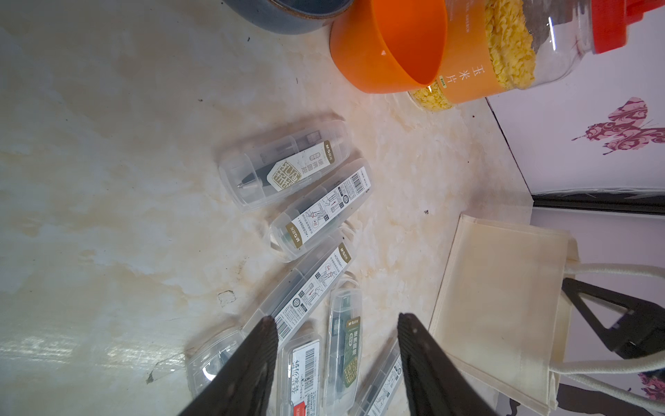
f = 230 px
Input: What size is the case @ 271,171 along its longest edge?
Output: I'd put the case @ 271,171 at 130 millimeters.
Input: The orange cup or the barcode label @ 358,187, which one's closer?
Output: The orange cup, it seems.
